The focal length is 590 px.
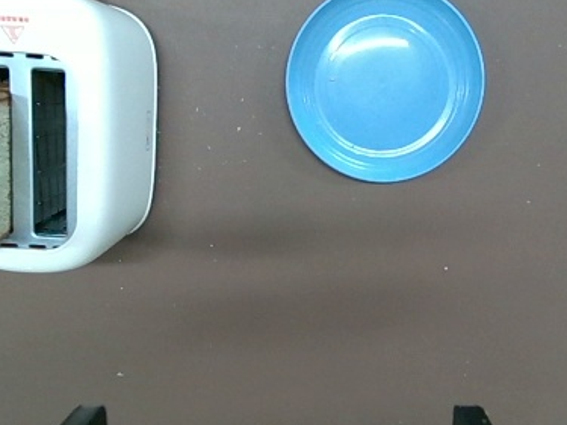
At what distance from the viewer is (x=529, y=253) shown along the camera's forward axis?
0.64 m

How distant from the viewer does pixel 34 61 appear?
445 millimetres

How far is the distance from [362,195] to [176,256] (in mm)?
211

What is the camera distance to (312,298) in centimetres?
65.0

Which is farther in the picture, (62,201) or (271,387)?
(271,387)

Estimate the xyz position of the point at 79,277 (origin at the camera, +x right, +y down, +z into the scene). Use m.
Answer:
(-0.220, 0.070, 0.649)

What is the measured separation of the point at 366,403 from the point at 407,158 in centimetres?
28.8

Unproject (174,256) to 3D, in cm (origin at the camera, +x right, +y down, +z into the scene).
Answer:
(-11.7, 4.7, 64.2)

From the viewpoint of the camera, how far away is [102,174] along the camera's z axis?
464mm

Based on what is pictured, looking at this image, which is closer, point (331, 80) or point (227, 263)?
point (331, 80)

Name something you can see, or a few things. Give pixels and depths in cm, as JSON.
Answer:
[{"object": "toaster", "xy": [111, 130], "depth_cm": 46.6}]

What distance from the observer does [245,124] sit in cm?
61.1

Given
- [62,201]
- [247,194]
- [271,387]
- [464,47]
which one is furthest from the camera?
[271,387]

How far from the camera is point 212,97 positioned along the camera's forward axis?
0.61 metres

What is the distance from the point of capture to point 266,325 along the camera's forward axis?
65.7 centimetres

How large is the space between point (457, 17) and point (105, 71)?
13.19 inches

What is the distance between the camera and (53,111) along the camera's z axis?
19.00 inches

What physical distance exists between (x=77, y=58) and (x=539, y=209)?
48.3cm
